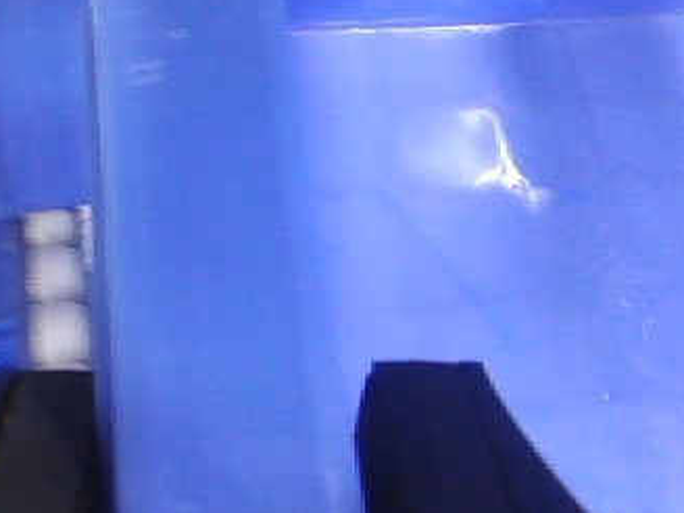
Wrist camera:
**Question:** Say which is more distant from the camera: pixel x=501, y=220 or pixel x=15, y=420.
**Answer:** Pixel x=501, y=220

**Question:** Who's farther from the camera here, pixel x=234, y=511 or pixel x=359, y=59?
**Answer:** Pixel x=359, y=59

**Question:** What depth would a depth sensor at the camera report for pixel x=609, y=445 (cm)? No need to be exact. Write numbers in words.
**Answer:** Twenty-nine centimetres

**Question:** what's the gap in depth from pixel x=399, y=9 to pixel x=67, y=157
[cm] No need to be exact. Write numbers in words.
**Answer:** Eleven centimetres

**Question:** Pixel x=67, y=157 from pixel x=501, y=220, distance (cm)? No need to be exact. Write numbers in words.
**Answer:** Twenty-two centimetres

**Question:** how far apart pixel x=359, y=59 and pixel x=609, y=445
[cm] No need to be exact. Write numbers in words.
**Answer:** Thirteen centimetres

